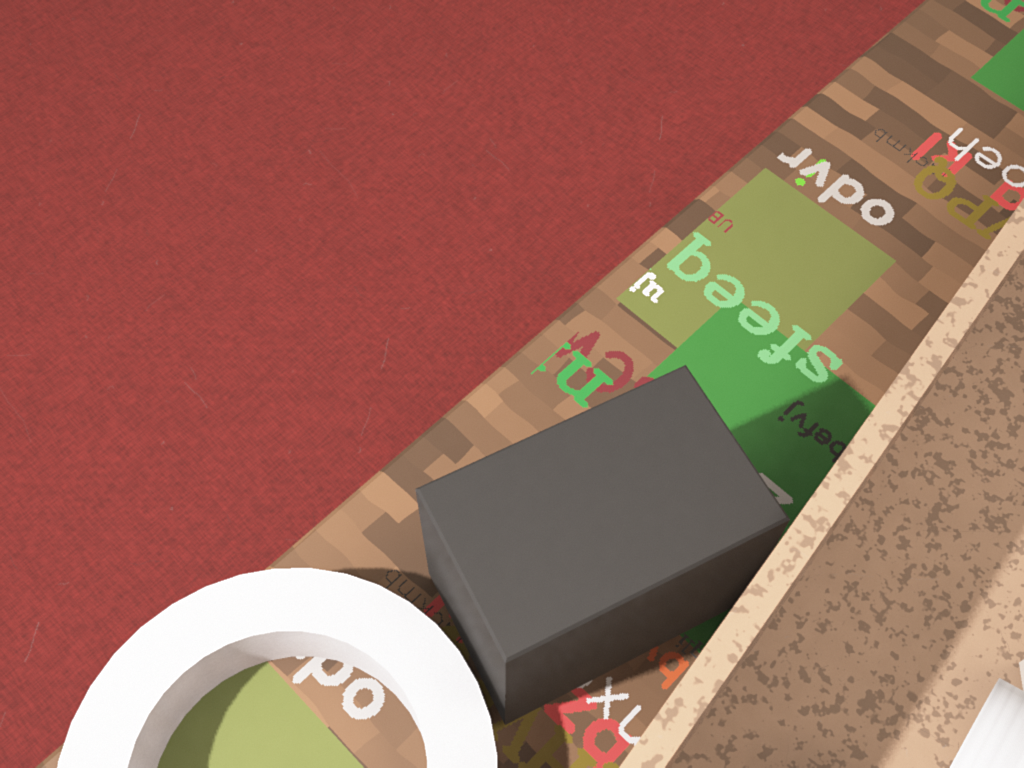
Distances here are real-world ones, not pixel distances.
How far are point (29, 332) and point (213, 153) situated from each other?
26.6cm

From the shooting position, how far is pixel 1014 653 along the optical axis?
335 millimetres

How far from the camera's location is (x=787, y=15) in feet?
4.402

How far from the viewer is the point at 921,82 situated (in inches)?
17.47

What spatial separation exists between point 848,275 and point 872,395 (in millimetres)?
46

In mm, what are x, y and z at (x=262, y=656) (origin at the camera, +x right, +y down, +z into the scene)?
(-70, 76, 331)

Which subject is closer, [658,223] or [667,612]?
[667,612]

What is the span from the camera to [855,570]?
34.6 centimetres

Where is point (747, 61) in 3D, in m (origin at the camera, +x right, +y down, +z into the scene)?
(0.261, -0.357, 1.307)

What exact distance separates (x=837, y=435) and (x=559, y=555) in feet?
0.419

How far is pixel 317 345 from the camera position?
1126 mm

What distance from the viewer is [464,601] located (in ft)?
0.972

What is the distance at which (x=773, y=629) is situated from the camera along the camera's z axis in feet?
1.108

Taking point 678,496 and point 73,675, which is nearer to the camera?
point 678,496

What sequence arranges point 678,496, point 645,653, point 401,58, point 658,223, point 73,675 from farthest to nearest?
point 401,58 > point 658,223 > point 73,675 > point 645,653 > point 678,496

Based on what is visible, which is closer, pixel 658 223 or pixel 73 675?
pixel 73 675

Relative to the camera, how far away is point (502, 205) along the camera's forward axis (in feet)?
3.965

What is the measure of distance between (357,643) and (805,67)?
3.722ft

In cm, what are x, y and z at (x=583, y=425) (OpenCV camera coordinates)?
(1.8, 1.1, 30.2)

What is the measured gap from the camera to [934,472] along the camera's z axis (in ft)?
1.188

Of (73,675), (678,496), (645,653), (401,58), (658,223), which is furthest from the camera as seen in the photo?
(401,58)

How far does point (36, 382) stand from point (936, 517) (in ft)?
3.098

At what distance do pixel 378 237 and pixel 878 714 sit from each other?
92.5cm
